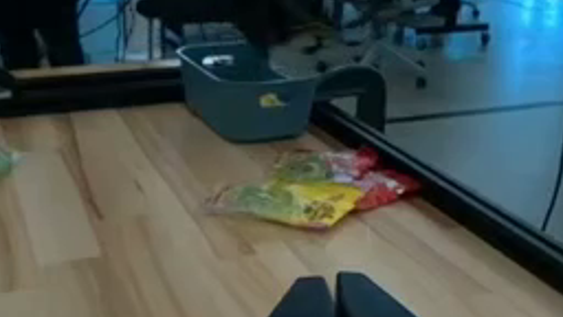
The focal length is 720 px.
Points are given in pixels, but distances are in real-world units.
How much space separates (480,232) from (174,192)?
0.752 feet

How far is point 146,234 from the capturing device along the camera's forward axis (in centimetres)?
48.6

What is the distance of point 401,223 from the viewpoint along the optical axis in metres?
0.52

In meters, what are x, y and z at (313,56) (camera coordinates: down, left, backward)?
(-0.621, -0.188, -4.420)

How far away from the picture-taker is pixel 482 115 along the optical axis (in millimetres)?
3588

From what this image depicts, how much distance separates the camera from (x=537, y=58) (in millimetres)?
4675

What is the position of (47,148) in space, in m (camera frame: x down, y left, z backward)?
(-0.008, 0.210, -0.629)

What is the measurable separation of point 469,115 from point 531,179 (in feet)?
2.56

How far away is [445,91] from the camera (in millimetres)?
3920

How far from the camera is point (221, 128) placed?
2.233 feet

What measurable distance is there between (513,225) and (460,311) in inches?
3.96

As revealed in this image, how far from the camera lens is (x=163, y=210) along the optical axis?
0.52m

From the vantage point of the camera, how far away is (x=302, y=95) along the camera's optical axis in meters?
0.68

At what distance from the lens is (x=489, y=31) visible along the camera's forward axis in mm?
4982

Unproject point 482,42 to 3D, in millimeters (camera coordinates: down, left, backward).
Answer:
(-787, -1373, -5010)

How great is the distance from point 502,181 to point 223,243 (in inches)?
98.72

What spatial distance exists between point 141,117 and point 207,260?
29.9 centimetres

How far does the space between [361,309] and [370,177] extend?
497 mm
